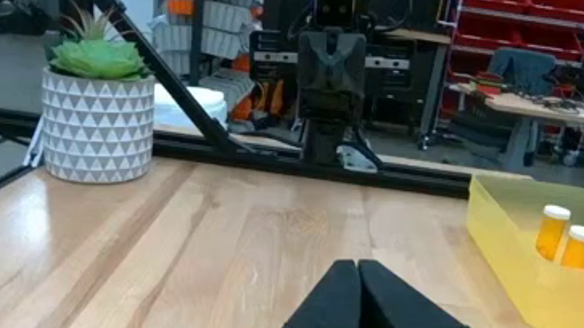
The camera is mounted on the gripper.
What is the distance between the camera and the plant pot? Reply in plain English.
From the lens, the plant pot is about 592 millimeters away.
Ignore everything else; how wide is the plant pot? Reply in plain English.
The real width of the plant pot is roughly 122 millimeters.
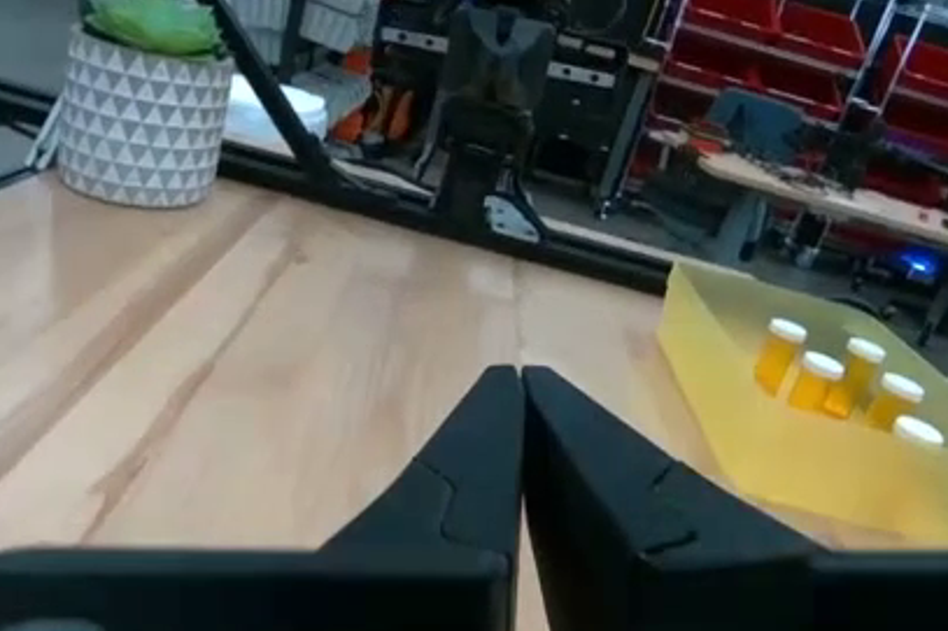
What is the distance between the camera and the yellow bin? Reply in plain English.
From the lens, the yellow bin is about 440 millimeters away.
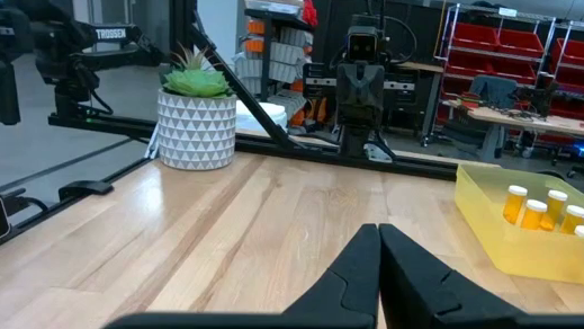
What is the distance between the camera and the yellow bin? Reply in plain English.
From the lens, the yellow bin is about 433 millimeters away.
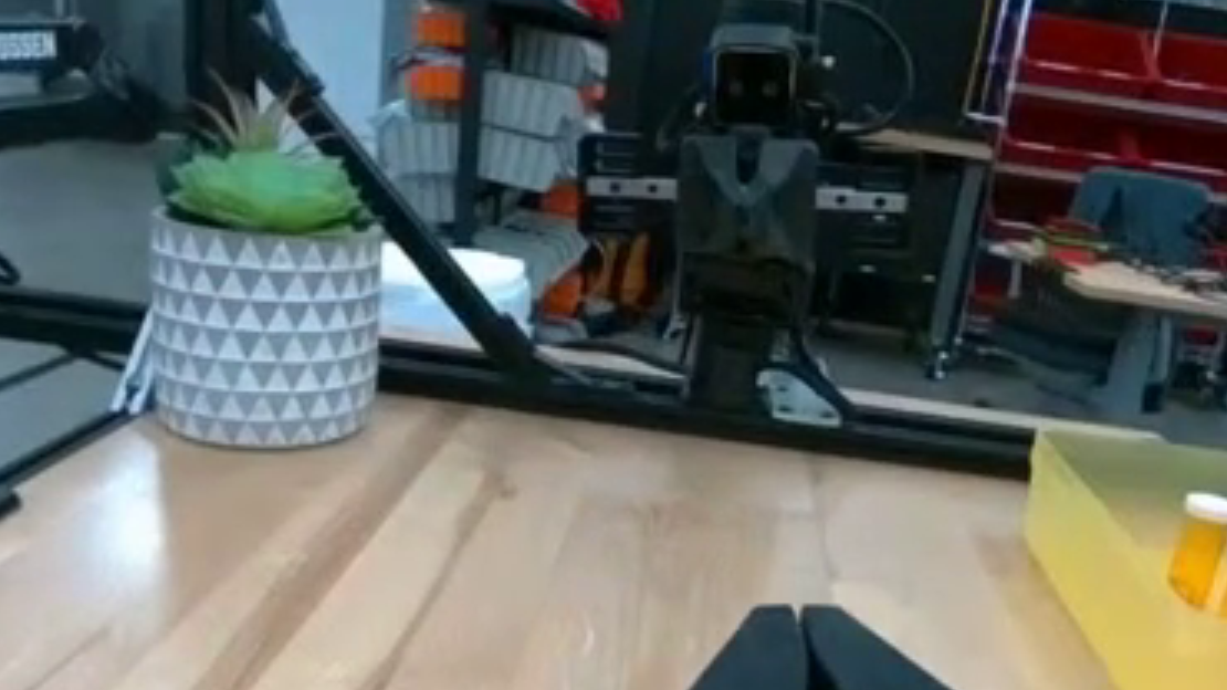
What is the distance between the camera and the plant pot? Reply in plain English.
From the lens, the plant pot is about 593 millimeters away.
